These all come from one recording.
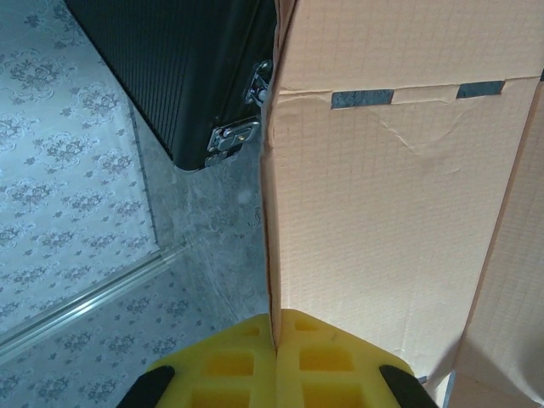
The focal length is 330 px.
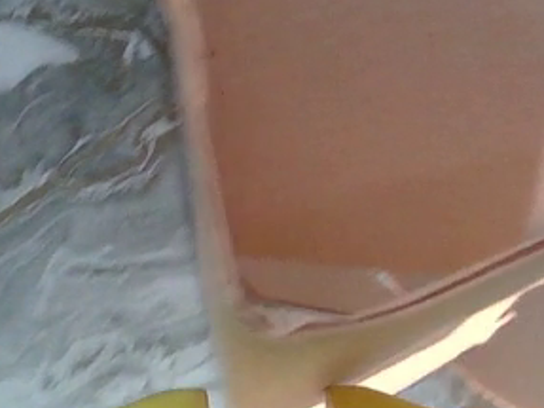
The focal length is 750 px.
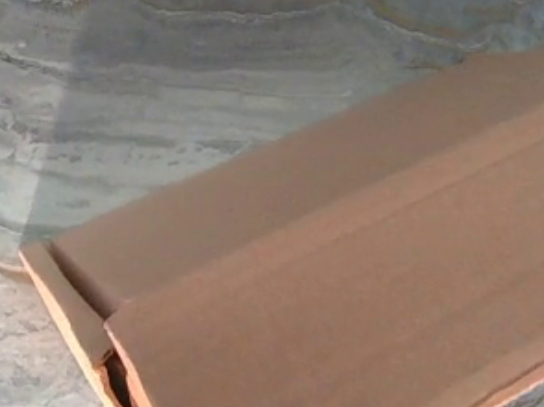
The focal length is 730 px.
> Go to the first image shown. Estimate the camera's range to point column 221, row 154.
Its depth is about 267mm.
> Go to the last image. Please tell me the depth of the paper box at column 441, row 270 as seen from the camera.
Roughly 101mm from the viewpoint.
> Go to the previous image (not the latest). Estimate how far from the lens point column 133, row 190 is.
Approximately 161mm.
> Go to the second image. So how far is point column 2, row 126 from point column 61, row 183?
They're about 19mm apart.
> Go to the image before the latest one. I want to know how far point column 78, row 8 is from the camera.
About 177mm.
